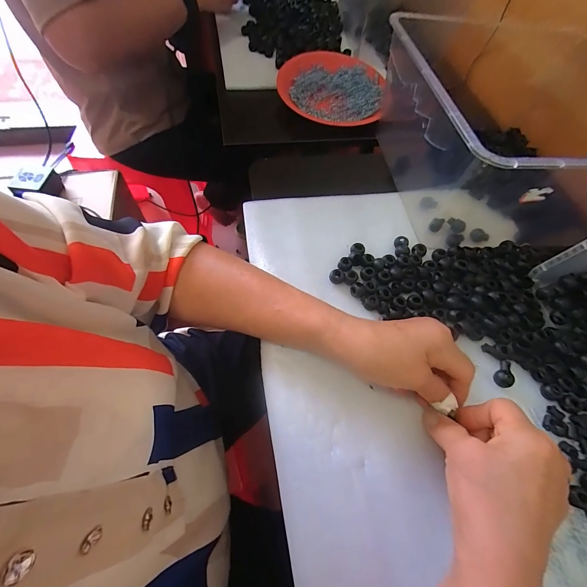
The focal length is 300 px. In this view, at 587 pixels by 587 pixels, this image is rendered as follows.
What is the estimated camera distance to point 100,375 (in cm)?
21.0

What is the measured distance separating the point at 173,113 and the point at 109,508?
0.74 metres

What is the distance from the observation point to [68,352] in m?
0.19

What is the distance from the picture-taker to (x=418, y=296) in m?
0.34

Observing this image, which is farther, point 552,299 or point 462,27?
point 462,27

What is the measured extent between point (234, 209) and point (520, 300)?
93.9cm

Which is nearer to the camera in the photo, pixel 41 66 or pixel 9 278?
pixel 9 278

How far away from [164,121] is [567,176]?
0.75 m

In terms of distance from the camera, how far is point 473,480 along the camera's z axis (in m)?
0.20

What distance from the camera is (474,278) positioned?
0.36 meters

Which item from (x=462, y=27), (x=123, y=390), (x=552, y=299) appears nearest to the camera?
(x=123, y=390)

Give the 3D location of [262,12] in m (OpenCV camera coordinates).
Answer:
(-0.063, -0.576, 0.618)

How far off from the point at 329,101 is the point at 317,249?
0.32 m

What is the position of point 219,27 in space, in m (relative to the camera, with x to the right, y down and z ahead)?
(-0.161, -0.578, 0.652)

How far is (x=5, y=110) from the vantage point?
1.47m

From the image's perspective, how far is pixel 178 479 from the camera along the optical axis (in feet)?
0.86

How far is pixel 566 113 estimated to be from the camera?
0.49 metres

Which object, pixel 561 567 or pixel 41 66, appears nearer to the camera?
pixel 561 567

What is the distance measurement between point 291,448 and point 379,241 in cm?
26.2

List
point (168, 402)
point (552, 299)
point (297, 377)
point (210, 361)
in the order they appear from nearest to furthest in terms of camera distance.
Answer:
point (168, 402)
point (297, 377)
point (552, 299)
point (210, 361)

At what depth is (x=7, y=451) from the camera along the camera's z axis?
145 mm

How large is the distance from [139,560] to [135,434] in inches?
2.94

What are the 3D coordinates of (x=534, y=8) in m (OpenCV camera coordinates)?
(0.402, -0.476, 0.502)
